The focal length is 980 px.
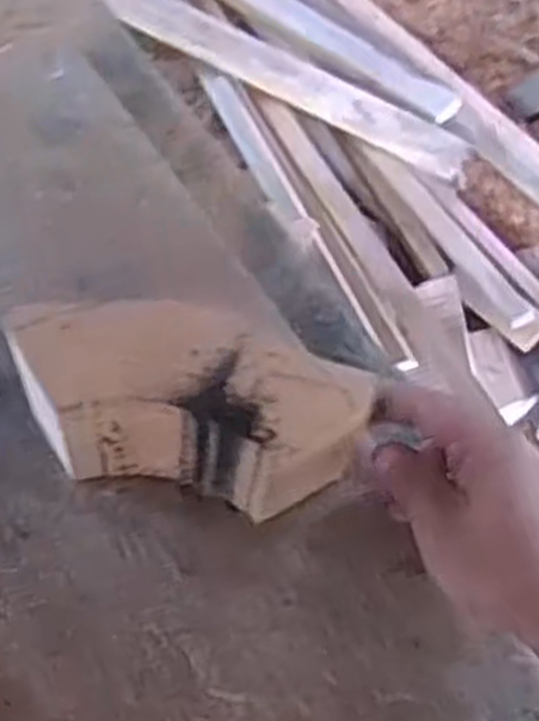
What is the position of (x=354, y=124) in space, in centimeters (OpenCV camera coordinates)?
(12.1, -34.3, 150.4)

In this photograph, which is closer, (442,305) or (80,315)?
(80,315)

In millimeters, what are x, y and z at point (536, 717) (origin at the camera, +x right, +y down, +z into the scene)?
(140, 188, 516)

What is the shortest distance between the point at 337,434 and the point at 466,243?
1056mm

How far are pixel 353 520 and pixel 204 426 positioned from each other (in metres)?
0.12

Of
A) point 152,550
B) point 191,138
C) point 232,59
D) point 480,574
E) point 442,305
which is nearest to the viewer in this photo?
point 480,574

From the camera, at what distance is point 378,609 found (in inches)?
20.89

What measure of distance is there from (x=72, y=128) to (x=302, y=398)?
28.4 centimetres

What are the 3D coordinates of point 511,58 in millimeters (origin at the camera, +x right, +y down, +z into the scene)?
(376, -470, 1648)

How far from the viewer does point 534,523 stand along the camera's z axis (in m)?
0.47

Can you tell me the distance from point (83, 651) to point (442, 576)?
0.19 metres

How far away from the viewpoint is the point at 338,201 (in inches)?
57.35

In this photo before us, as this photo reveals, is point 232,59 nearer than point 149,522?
No

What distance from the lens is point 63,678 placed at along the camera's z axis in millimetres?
495

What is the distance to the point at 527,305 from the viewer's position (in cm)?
141.3

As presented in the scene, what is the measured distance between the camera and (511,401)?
1389 millimetres

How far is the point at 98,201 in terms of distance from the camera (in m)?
0.64

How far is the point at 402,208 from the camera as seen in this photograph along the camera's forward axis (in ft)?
4.86

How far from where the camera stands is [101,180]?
641 millimetres

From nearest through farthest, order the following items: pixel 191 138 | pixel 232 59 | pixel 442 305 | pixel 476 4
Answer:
pixel 191 138
pixel 442 305
pixel 232 59
pixel 476 4

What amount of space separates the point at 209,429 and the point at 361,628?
14.5 centimetres

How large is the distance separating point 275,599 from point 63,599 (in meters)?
0.12
